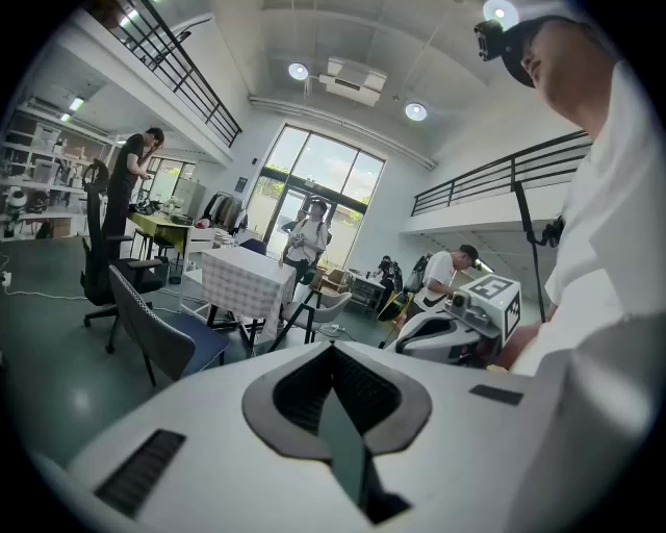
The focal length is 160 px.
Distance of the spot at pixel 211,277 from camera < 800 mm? no
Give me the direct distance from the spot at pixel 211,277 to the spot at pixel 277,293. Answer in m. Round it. 0.52 m
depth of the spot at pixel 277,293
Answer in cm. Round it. 107 cm
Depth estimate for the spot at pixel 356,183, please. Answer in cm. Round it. 448 cm
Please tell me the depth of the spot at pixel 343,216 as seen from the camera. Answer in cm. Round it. 458 cm
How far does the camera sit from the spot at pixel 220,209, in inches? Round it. 143 in
